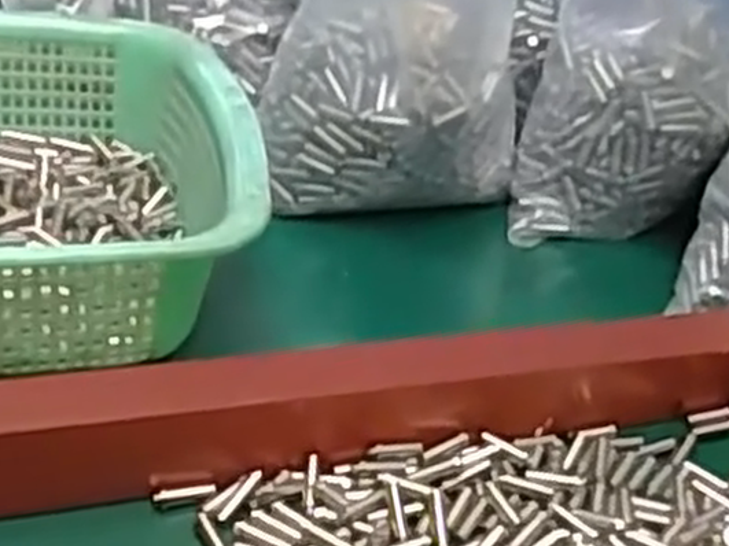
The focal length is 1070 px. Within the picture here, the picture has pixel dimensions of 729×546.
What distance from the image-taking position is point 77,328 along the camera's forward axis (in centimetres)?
40.0

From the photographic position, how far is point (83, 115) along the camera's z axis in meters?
0.548

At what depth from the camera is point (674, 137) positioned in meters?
0.515

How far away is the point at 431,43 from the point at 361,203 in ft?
0.303

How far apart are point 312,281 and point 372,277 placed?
1.22 inches

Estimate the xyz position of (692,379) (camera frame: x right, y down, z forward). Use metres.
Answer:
(0.136, 0.044, 0.438)

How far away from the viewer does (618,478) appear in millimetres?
403

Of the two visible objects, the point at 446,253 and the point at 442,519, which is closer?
the point at 442,519

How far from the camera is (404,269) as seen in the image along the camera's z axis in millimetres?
549

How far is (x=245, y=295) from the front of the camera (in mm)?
548

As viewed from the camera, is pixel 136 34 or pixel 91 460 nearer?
pixel 91 460

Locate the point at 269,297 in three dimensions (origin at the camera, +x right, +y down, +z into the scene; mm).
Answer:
(-48, 12, 549)

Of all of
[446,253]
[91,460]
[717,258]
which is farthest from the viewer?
[446,253]

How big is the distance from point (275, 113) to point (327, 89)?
0.032 meters

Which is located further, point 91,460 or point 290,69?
point 290,69

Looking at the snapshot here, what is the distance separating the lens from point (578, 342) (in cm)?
41.7

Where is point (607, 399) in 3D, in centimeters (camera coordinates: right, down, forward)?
(10.2, 5.3, 44.3)

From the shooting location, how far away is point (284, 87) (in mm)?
528

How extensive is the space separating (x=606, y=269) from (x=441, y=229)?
0.089m

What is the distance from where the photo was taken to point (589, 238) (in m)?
0.559

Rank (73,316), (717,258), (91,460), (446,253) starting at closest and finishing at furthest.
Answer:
(91,460) → (73,316) → (717,258) → (446,253)

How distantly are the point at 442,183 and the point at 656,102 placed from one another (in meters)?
0.113

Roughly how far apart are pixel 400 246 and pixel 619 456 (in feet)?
0.595
